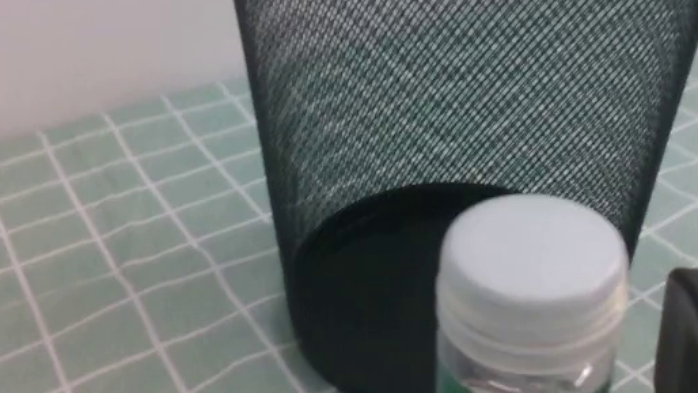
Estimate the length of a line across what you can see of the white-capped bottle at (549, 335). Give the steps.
Real size ~ 3.7 cm
Opposite edges: (438, 330), (618, 339)
Apparent size = sqrt((618 - 438)**2 + (339 - 330)**2) = 180 px
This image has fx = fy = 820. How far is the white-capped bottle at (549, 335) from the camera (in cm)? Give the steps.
Depth = focal length * real size / apparent size = 820 * 3.7 / 180 = 16.9 cm
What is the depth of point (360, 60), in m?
0.294
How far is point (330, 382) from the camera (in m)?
0.394
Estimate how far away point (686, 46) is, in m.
0.320
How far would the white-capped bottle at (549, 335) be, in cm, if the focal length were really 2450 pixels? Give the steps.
Depth = focal length * real size / apparent size = 2450 * 3.7 / 180 = 50.4 cm
